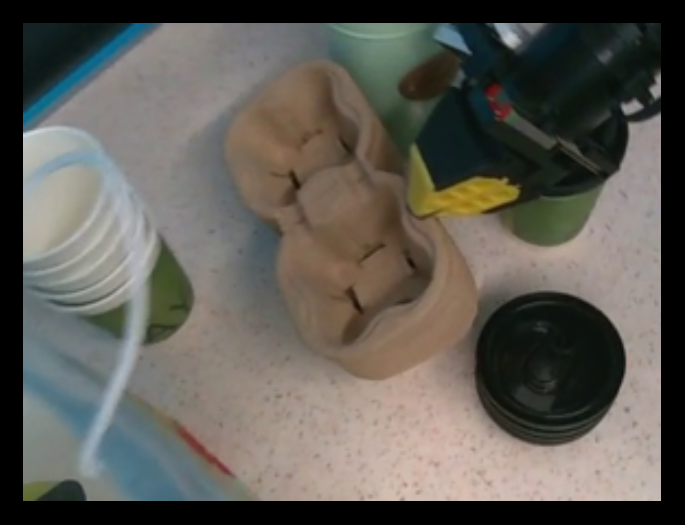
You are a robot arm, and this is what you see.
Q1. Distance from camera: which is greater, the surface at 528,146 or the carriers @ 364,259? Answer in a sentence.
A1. The carriers @ 364,259 are more distant.

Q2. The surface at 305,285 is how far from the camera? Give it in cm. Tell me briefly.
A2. Somewhere near 43.4cm.

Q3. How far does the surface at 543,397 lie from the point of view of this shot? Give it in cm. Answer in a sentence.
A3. It's roughly 41.8cm from the lens.

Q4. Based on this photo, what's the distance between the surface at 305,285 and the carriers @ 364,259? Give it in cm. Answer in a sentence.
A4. I'd say 4.7cm.

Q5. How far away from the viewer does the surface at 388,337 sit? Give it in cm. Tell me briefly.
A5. Around 39.3cm.

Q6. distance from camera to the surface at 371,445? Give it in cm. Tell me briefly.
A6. Maybe 46.8cm.

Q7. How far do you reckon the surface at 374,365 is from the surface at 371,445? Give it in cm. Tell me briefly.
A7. approx 7.9cm

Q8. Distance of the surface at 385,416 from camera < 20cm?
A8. No

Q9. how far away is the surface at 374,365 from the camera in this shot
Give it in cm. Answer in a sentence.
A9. Its depth is about 41.8cm.

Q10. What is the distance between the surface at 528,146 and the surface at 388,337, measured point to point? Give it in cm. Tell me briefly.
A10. approx 13.4cm

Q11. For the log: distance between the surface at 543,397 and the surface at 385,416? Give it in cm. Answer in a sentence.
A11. I'd say 11.2cm.

